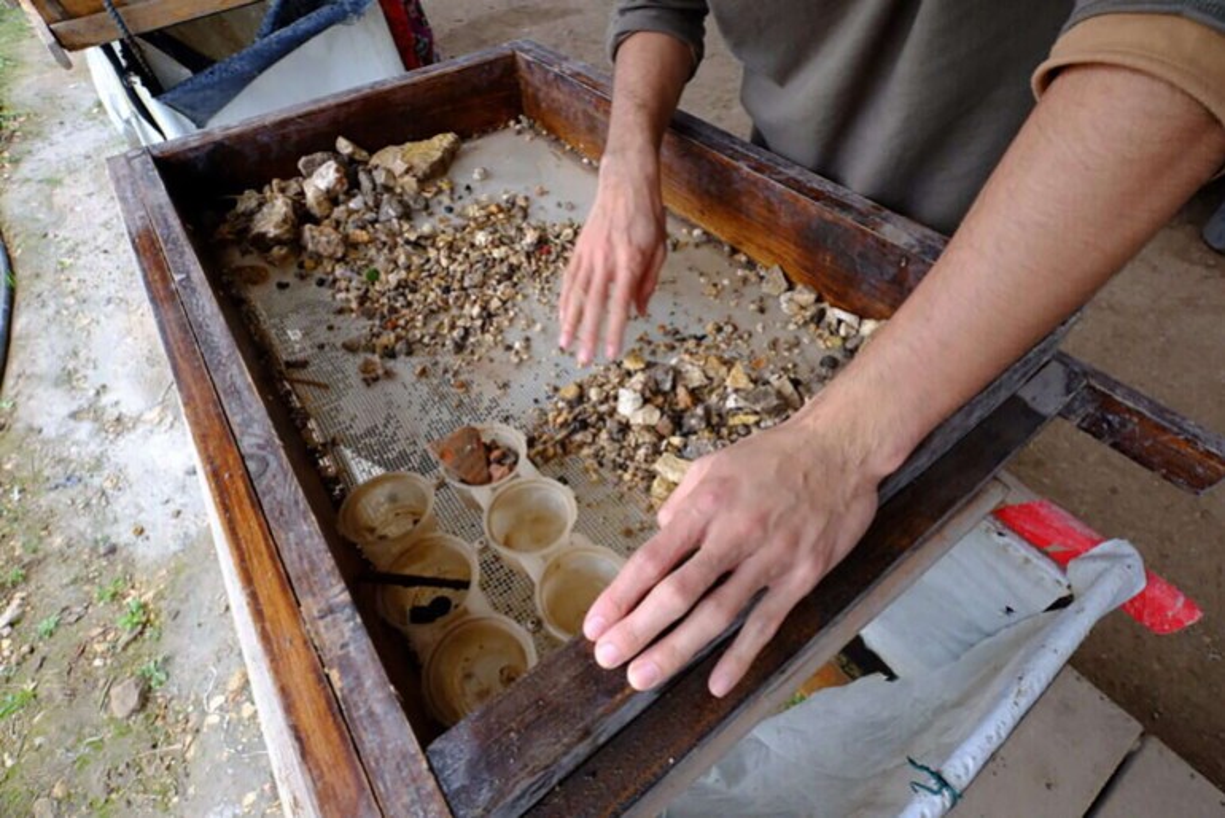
Q1. What is the distance between the camera and the wooden plank near [761, 199]? (Unit: cm) Roughly is fine. Return JSON.
A1. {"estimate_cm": 76}

Q2. What is the Euclidean distance between the white plastic cup near [474, 666] and the wooden plank near [761, 199]? (Unit: cm) Roughly is fine. Return JSON.
A2. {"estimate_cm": 46}

Q3. Can you estimate how far point [1081, 389] is from point [764, 34]? (Unit: cm) Roughly is fine. Return JSON.
A3. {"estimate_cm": 38}

Q4. i need the depth for the white plastic cup near [474, 666]
(Unit: cm) Roughly is fine. Return JSON.
A4. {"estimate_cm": 58}

Q5. is the camera less than 180 cm away from point [416, 338]
Return JSON.
A5. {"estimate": true}

